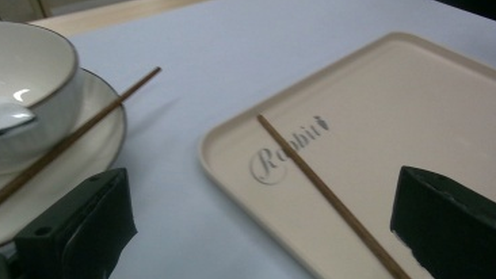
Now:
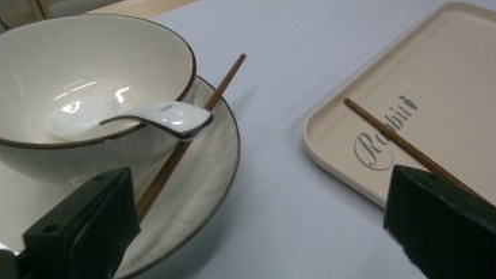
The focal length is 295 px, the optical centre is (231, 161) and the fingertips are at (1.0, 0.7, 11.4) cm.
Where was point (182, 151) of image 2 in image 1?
[58, 150]
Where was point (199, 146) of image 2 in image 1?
[97, 149]
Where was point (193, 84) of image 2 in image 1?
[71, 87]
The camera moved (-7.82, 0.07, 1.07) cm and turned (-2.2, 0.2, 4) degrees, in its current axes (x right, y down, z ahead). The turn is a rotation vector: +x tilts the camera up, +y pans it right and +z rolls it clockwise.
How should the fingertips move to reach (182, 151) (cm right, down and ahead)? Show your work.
Same point in image 1: (58, 150)
Lens distortion: small
Corrected for the turn = (58, 150) rotated by (2.2, -0.2, -4) degrees = (56, 151)
Parallax in x = 56 - 182 = -126 px
Pixels from centre = 56 - 231 = -175 px
Depth = (focal length * move right - pixels from centre * move ahead) / parallax = (295 * (-7.82) - (-175) * 1.07) / (-126) = (-2306.9 - (-187.25)) / (-126) = -2119.65 / (-126) = 16.8 cm
Right of the camera = (x - centre x) * depth / focal length = (182 - 231) * 16.8 / 295 = -2.8 cm
Down from the camera = (y - centre y) * depth / focal length = (151 - 161) * 16.8 / 295 = -0.6 cm
Offset = (right, down, depth) - fingertips = (-2.8, -0.6, 16.8) - (1.0, 0.7, 11.4) = (-3.8, -1.3, 5.4) cm
Would closing now pinch that exact spot? no
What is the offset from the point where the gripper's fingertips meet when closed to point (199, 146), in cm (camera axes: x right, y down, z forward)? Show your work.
Same point in image 1: (97, 149)
Lens distortion: small
Corrected for the turn = (97, 149) rotated by (2.2, -0.2, -4) degrees = (95, 147)
Parallax in x = 95 - 199 = -104 px
Pixels from centre = 95 - 231 = -136 px
Depth = (focal length * move right - pixels from centre * move ahead) / parallax = (295 * (-7.82) - (-136) * 1.07) / (-104) = (-2306.9 - (-145.52)) / (-104) = -2161.38 / (-104) = 20.8 cm
Right of the camera = (x - centre x) * depth / focal length = (199 - 231) * 20.8 / 295 = -2.3 cm
Down from the camera = (y - centre y) * depth / focal length = (146 - 161) * 20.8 / 295 = -1.1 cm
Offset = (right, down, depth) - fingertips = (-2.3, -1.1, 20.8) - (1.0, 0.7, 11.4) = (-3.3, -1.8, 9.4) cm
Would closing now pinch that exact spot? no
